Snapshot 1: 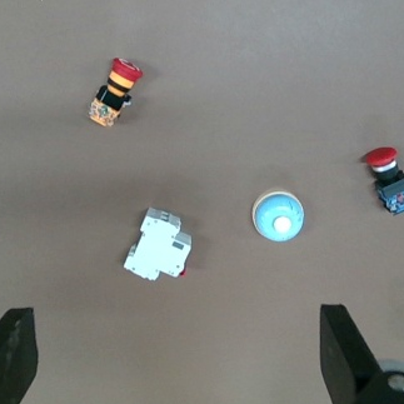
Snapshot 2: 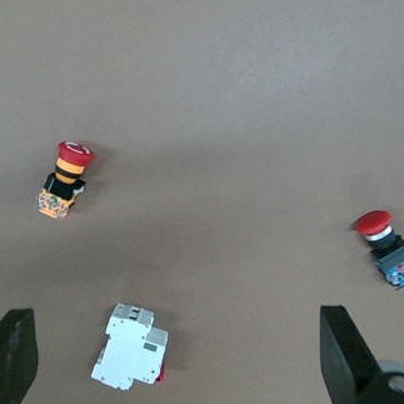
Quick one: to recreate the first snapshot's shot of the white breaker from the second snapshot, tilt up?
no
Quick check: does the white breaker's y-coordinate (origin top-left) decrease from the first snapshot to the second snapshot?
no
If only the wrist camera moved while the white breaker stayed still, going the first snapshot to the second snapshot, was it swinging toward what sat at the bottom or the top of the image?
the top
